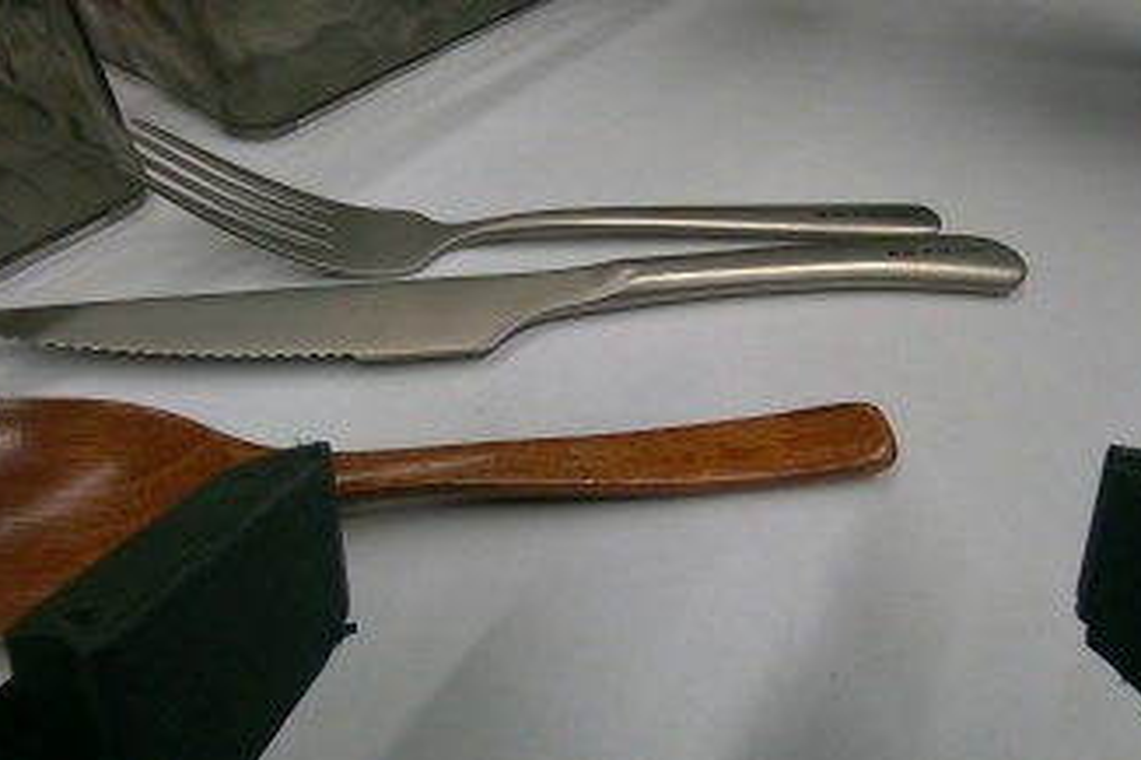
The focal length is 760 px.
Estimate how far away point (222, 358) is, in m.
0.146
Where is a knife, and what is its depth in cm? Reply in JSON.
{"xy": [446, 316], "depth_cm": 15.7}
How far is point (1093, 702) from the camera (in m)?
0.126
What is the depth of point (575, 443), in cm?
13.7
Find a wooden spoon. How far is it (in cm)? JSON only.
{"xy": [40, 478], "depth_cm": 11.3}
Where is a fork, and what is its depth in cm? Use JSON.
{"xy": [351, 239], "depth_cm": 17.0}
